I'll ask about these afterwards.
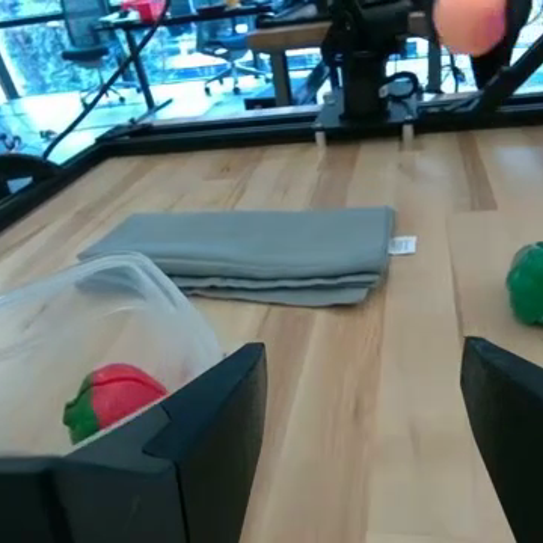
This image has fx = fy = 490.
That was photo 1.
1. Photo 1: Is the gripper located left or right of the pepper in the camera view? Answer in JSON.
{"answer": "right"}
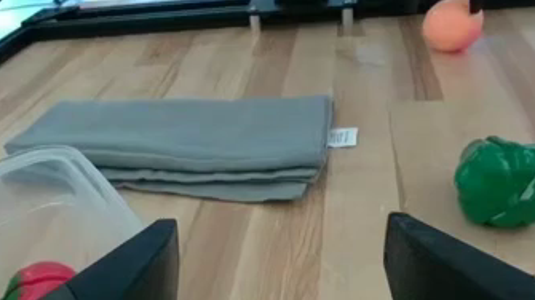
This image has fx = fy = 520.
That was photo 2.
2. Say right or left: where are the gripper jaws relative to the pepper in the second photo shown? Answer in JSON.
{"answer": "left"}
